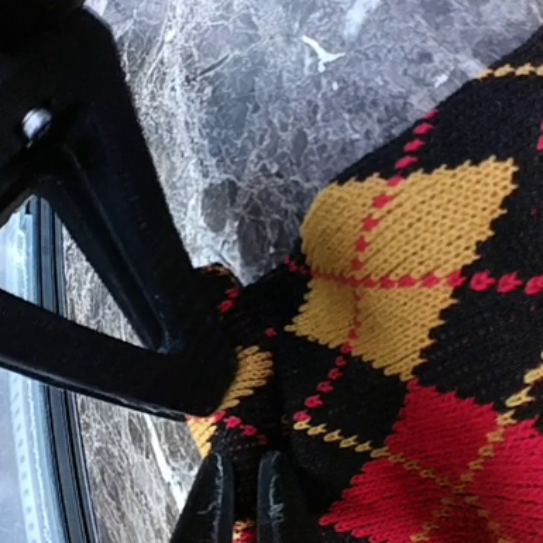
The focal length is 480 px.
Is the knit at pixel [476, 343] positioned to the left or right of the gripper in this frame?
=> right
